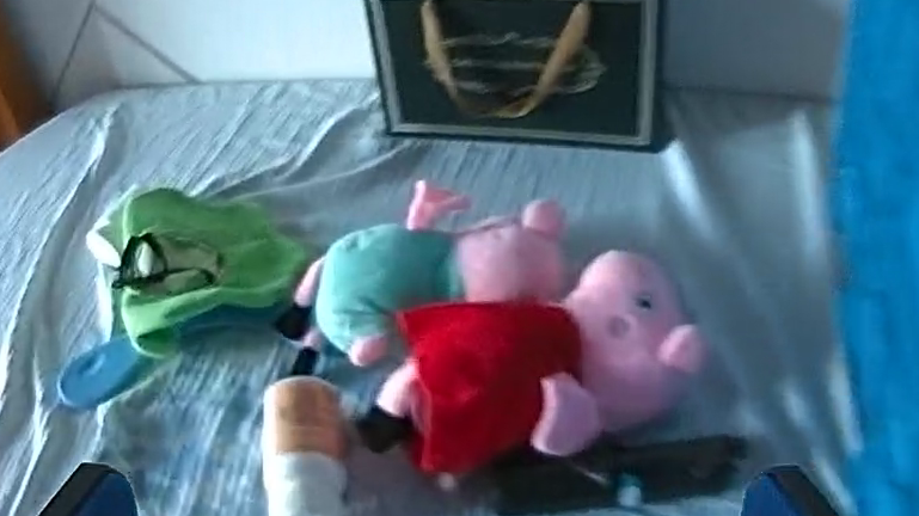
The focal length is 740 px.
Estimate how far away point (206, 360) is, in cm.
55.9
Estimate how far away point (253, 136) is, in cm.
79.5
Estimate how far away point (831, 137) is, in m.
0.675
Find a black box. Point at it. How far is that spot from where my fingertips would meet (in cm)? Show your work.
Where the fingertips would meet: at (453, 447), depth ≈ 12.9 cm
Black box: at (504, 19), depth ≈ 62.4 cm
Ahead = object depth - fingertip depth = 62.4 - 12.9 = 49.5 cm
Right of the fingertips ≈ 4.9 cm
Down from the fingertips ≈ -23.1 cm
Distance = √(ahead² + right² + down²) = √(49.5² + 4.9² + (-23.1)²) = 54.8 cm
